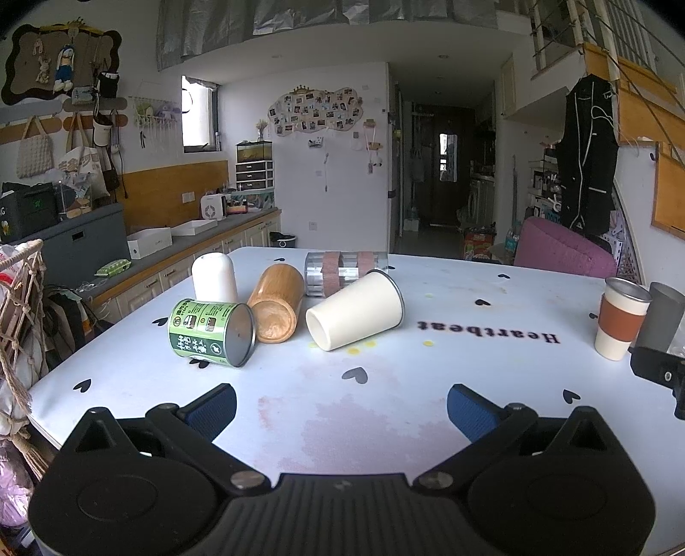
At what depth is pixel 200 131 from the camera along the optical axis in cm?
245.8

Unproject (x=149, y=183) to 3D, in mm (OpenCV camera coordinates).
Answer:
(-1420, -947, 1921)

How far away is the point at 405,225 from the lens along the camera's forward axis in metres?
4.097

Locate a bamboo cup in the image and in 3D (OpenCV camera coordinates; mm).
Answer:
(276, 308), at (-76, -3, 373)

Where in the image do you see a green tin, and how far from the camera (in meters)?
[212, 327], 0.307 meters

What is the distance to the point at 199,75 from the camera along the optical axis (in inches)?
79.25

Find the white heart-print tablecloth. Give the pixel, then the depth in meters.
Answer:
(428, 428), 0.260 meters

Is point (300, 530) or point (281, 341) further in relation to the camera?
point (281, 341)

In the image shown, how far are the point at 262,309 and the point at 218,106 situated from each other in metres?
3.223

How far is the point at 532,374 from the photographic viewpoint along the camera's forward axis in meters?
0.315

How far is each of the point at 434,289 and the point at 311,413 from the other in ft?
1.122

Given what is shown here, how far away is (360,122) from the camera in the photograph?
2.422 meters

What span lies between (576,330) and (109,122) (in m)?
2.467

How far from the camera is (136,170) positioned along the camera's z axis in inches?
69.37

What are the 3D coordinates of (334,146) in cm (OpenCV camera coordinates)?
(-6.1, -146.0, 256.4)

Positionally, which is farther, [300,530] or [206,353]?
[206,353]

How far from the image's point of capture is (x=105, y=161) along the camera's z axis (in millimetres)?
1463

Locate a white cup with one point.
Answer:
[214,278]

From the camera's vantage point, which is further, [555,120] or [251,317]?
[555,120]

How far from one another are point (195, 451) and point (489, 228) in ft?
10.264

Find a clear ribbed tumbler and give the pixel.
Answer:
(343, 272)

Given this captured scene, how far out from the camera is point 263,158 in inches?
104.01
